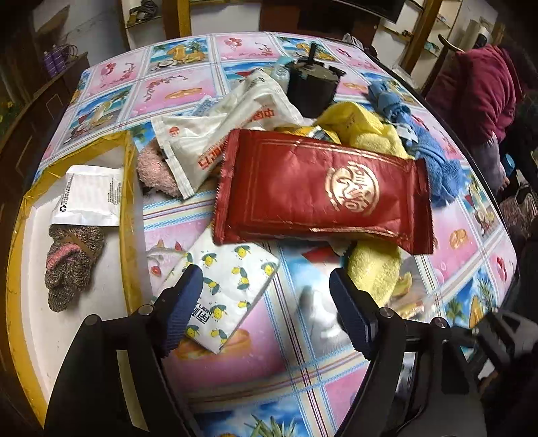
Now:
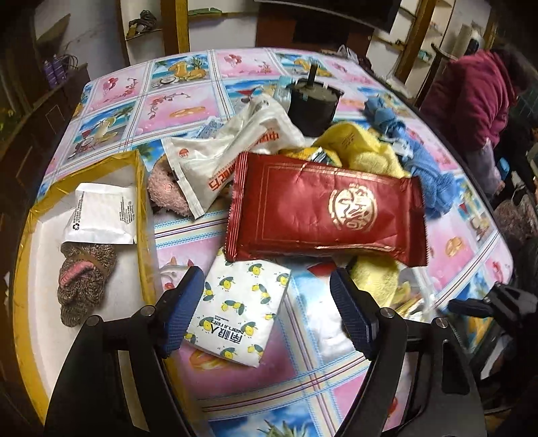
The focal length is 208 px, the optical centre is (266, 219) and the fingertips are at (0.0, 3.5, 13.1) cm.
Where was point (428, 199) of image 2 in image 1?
[433, 186]
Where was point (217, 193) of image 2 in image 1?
[207, 173]
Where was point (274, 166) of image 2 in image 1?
[267, 142]
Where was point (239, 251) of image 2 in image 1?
[227, 233]
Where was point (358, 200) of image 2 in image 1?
[359, 180]
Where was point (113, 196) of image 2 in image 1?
[102, 178]
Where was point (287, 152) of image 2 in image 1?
[283, 129]
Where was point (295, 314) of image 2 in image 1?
[287, 303]
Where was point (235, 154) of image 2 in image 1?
[227, 131]
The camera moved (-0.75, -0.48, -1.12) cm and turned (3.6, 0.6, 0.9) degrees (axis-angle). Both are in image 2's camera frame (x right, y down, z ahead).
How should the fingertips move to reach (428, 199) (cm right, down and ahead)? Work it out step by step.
In image 1: (433, 186)
Lens distortion: too large to triangulate
Depth by eye ≈ 18.6 cm
Right of the camera ≈ 18.8 cm
Down from the camera ≈ -2.3 cm
Offset = (right, down, depth) - fingertips = (18.8, -2.3, 18.6) - (0.0, 3.5, 13.1) = (18.8, -5.8, 5.5) cm
Between the fingers? no
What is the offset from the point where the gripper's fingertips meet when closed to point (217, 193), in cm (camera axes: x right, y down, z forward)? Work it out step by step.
In image 1: (207, 173)
Lens distortion: too large to triangulate
Depth by eye ≈ 16.9 cm
Right of the camera = (x - centre x) * depth / focal length = (217 - 266) * 16.9 / 208 = -4.0 cm
Down from the camera = (y - centre y) * depth / focal length = (193 - 219) * 16.9 / 208 = -2.1 cm
Offset = (right, down, depth) - fingertips = (-4.0, -2.1, 16.9) - (0.0, 3.5, 13.1) = (-4.0, -5.6, 3.8) cm
Between the fingers? no
